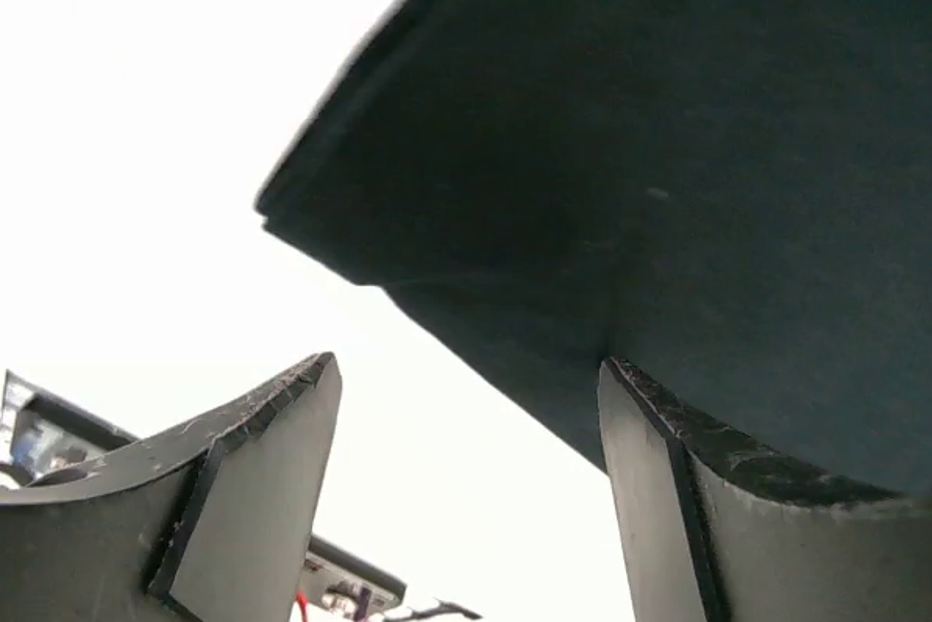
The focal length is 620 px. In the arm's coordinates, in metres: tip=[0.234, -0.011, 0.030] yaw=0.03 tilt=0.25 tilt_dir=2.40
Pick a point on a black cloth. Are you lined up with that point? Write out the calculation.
Black cloth: pixel (692, 149)
Where the gripper would land: (476, 334)
Error right in the image: about 0.044 m
Error up in the image: about 0.055 m
Image right, in the arm's axes = (cos(yaw), sin(yaw)) = (cos(0.03), sin(0.03)) = (1.000, 0.030)
Image up, in the arm's axes = (-sin(yaw), cos(yaw)) = (-0.030, 1.000)
Move = error right * image right + error up * image up = 0.044 * (1.000, 0.030) + 0.055 * (-0.030, 1.000) = (0.042, 0.056) m
New position = tip + move = (0.234, -0.011) + (0.042, 0.056) = (0.276, 0.045) m
Distance to move = sqrt(0.042^2 + 0.056^2) = 0.070 m
Lined up (within 0.02 m)? 0.070 >= 0.02, so no
